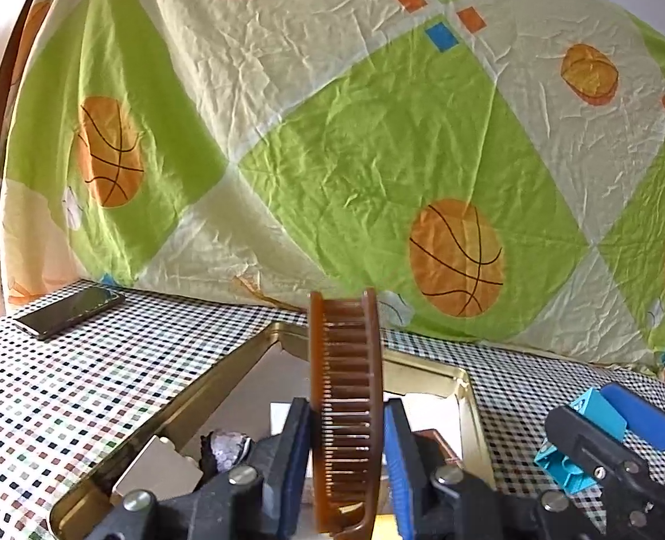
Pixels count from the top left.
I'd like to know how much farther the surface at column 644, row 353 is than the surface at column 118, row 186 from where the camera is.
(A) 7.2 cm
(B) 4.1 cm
A
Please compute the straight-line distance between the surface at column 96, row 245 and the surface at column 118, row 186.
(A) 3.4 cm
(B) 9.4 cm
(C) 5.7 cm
B
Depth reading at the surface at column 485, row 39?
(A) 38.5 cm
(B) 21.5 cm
A
